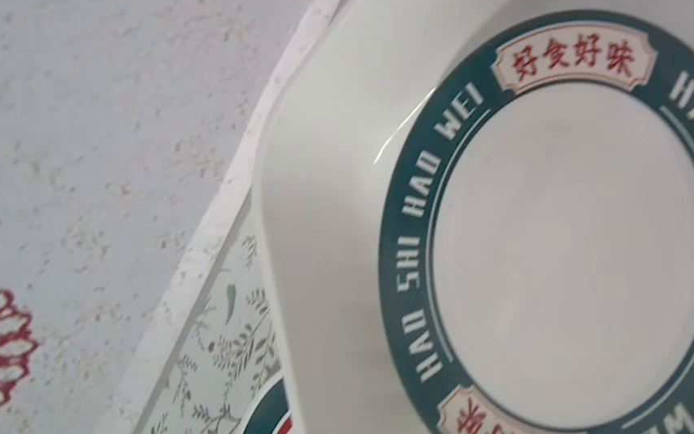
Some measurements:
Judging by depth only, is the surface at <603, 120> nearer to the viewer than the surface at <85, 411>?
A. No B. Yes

B

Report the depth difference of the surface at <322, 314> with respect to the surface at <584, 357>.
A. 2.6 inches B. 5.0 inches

A

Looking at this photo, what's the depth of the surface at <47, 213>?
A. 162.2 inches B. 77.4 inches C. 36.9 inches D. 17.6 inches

D

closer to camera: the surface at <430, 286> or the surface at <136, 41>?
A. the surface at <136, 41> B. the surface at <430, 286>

B

